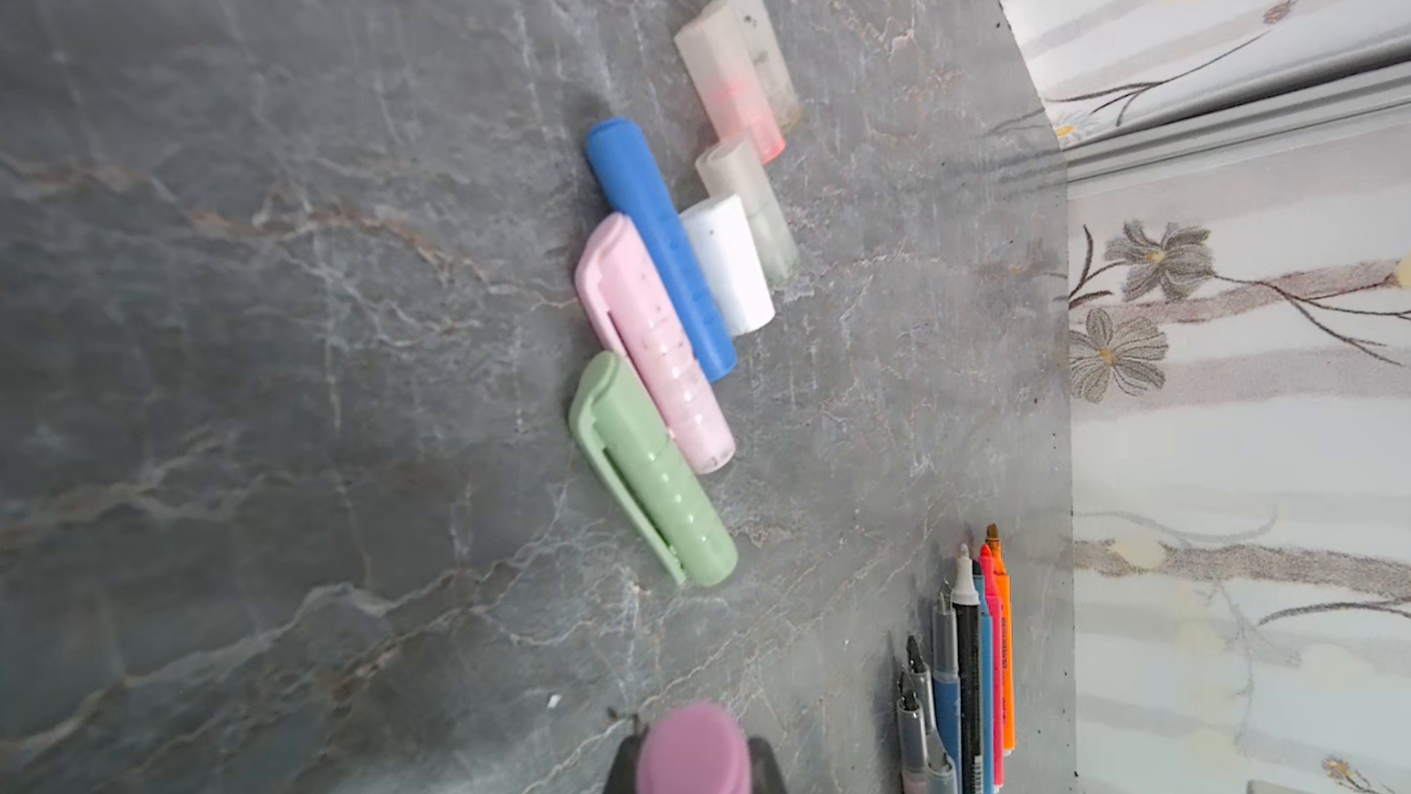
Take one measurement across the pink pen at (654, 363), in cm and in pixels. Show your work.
Real span: about 5.5 cm
Endpoints: (592, 232), (706, 472)
Span in pixels = sqrt((706 - 592)^2 + (472 - 232)^2) = 266 px
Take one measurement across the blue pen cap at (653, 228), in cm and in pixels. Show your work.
Real span: about 5.7 cm
Endpoints: (604, 121), (722, 377)
Span in pixels = sqrt((722 - 604)^2 + (377 - 121)^2) = 282 px
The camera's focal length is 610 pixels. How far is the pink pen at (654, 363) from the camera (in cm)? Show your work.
Depth = focal length * real span / span in pixels = 610 * 5.5 / 266 = 12.6 cm
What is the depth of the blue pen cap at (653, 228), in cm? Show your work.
Depth = focal length * real span / span in pixels = 610 * 5.7 / 282 = 12.3 cm
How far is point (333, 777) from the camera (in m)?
0.09
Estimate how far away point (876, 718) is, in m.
0.23
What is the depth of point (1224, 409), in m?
0.62
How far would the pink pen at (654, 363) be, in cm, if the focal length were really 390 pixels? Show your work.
Depth = focal length * real span / span in pixels = 390 * 5.5 / 266 = 8.1 cm
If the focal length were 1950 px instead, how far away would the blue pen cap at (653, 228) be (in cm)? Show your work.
Depth = focal length * real span / span in pixels = 1950 * 5.7 / 282 = 39.4 cm
